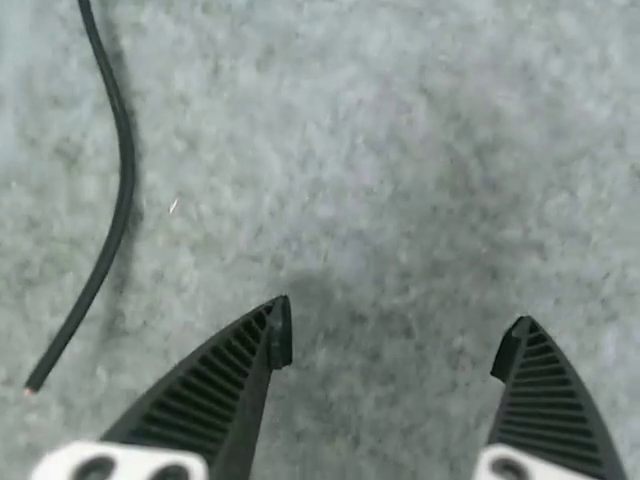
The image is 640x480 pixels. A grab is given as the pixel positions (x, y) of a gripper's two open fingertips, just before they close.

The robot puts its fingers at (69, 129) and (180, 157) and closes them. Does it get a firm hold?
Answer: No

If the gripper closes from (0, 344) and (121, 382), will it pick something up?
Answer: Yes

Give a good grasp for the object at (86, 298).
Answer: [[0, 283], [170, 325]]

